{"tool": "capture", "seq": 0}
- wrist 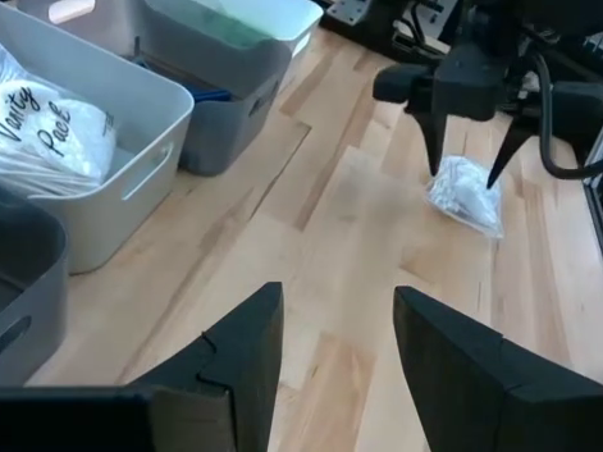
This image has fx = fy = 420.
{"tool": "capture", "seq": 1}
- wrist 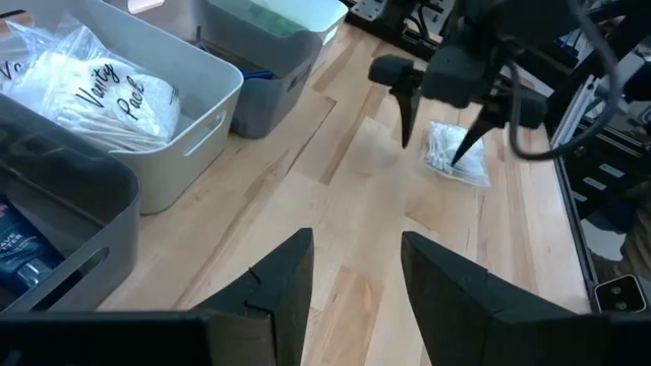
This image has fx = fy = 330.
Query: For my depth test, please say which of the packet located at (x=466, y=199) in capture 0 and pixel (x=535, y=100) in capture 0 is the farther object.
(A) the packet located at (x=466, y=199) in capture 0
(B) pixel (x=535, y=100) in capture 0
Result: A
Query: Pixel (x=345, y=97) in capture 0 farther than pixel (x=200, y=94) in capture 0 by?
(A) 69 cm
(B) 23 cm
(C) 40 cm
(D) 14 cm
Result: D
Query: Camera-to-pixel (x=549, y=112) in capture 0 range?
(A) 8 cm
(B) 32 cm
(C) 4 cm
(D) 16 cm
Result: B
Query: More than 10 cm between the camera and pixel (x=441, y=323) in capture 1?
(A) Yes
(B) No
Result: B
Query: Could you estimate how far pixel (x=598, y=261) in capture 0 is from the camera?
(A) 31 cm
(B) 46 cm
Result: B
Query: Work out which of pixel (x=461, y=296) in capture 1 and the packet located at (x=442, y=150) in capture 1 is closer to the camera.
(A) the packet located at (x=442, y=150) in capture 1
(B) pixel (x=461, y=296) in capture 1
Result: B
